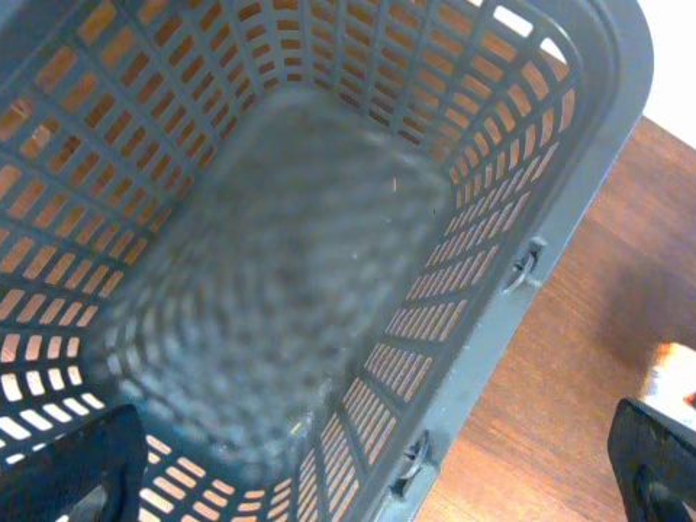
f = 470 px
For the spot at pixel (210, 22) and the spot at pixel (54, 150), which is farther from the camera?
=> spot at pixel (210, 22)
Estimate how far from the lens the spot at pixel (374, 412) is. Answer in millimeters. Leave out the unit.
=> 296
As seen in the photo, which lies farther from the camera: the spot at pixel (386, 26) or the spot at pixel (364, 299)?
=> spot at pixel (364, 299)
